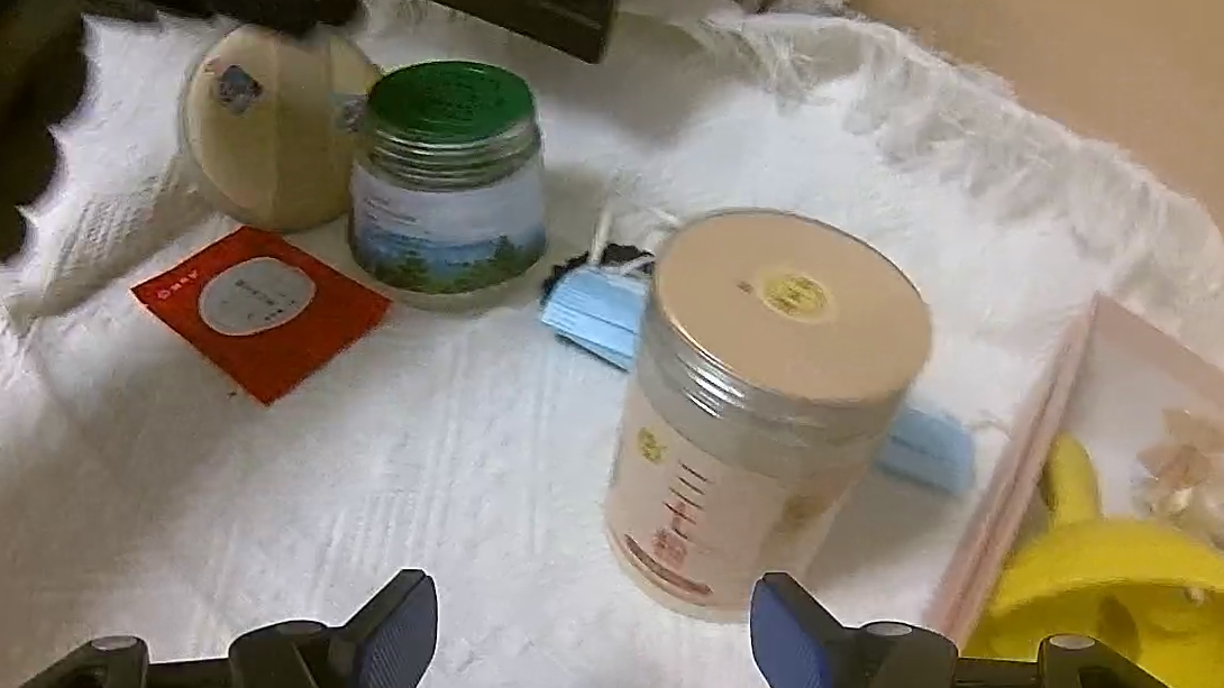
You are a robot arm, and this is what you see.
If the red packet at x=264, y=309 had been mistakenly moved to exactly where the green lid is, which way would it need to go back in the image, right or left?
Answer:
left
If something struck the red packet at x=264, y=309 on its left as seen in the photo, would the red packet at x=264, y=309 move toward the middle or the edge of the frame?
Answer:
the middle
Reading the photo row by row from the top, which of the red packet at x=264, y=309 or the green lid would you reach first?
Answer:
the green lid
